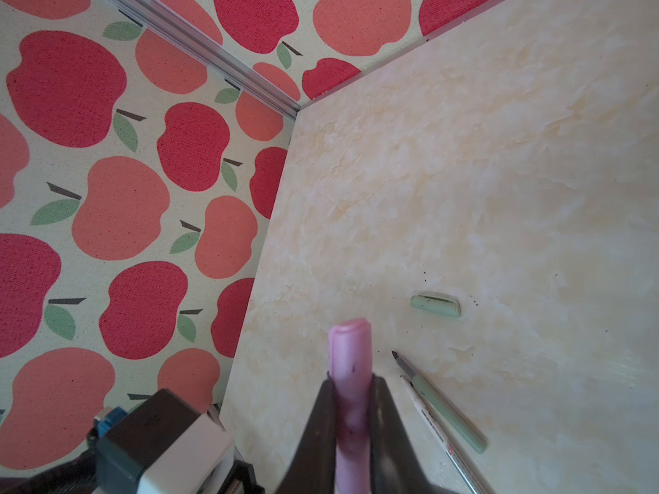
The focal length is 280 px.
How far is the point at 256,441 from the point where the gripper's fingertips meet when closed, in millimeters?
521

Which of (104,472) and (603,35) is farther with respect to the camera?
(603,35)

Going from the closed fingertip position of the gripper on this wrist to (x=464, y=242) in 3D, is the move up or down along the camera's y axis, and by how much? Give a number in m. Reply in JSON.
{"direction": "up", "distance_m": 0.052}

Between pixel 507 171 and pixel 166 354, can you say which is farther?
pixel 166 354

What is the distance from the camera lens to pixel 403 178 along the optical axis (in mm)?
388

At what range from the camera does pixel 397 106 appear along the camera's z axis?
1.415ft

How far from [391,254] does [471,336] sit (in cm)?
14.0

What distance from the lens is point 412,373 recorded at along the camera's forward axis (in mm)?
306

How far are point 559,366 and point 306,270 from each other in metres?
0.39

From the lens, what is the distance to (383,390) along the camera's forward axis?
0.09m

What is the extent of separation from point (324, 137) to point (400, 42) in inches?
8.50

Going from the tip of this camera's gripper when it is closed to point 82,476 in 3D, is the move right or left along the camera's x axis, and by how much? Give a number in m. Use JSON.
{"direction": "left", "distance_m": 0.112}

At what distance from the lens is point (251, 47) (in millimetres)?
603

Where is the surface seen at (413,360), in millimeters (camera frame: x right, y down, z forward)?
(98, 122, 316)

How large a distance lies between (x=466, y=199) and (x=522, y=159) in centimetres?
6.6

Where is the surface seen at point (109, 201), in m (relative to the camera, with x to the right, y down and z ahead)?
(-0.412, -0.082, 0.557)

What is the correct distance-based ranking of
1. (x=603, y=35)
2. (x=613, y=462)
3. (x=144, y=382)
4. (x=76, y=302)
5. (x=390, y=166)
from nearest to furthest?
(x=613, y=462)
(x=603, y=35)
(x=390, y=166)
(x=76, y=302)
(x=144, y=382)

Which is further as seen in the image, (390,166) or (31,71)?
(31,71)

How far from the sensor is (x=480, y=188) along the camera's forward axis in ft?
0.97

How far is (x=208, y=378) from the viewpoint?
0.69m

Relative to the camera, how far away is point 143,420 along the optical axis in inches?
5.18

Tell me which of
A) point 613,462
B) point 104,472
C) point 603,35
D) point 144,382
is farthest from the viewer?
point 144,382

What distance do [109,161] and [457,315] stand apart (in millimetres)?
649

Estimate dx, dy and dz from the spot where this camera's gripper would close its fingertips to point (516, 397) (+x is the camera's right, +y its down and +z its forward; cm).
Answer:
(15.7, 7.7, 13.7)

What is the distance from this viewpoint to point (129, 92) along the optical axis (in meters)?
0.56

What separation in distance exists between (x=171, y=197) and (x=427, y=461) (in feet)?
2.06

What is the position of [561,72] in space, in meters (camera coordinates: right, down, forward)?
(0.238, -0.168, 0.256)
